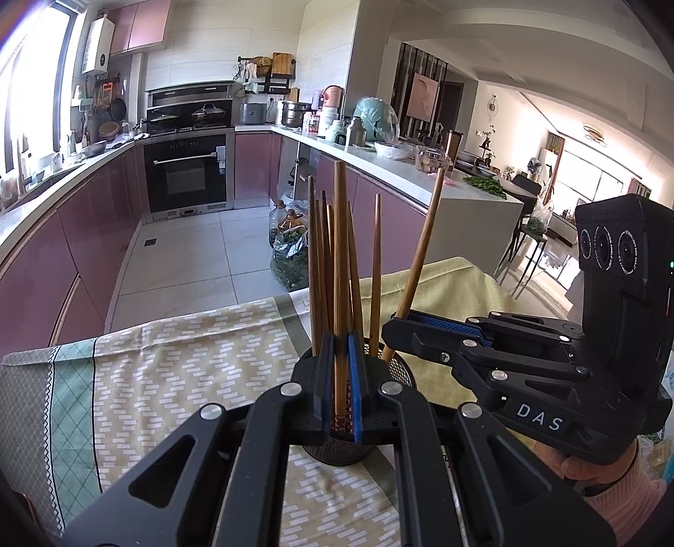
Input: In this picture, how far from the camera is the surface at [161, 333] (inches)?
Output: 10 inches
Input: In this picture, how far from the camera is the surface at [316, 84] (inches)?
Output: 71 inches
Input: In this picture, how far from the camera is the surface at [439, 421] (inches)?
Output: 3 inches
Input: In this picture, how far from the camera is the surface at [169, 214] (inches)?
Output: 77 inches
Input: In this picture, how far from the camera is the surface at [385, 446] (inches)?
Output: 8 inches
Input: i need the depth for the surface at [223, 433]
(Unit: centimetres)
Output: 6 centimetres
